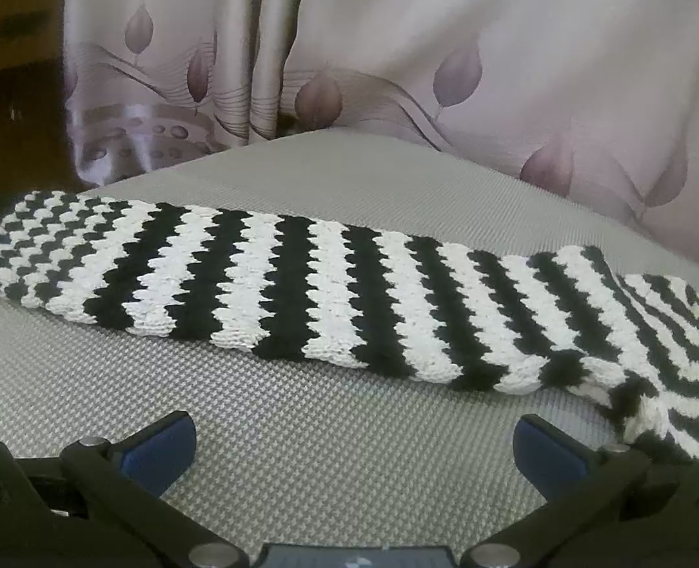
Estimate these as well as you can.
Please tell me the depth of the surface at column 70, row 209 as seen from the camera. The camera is 25.7 cm from the surface at column 70, row 209.
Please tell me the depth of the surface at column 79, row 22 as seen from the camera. The camera is 57.8 cm from the surface at column 79, row 22.
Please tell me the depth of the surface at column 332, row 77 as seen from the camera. The camera is 50.7 cm from the surface at column 332, row 77.
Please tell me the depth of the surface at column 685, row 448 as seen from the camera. The camera is 16.6 cm from the surface at column 685, row 448.
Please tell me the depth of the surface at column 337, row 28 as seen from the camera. The camera is 46.9 cm from the surface at column 337, row 28.
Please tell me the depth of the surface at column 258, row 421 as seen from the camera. The camera is 16.6 cm from the surface at column 258, row 421.
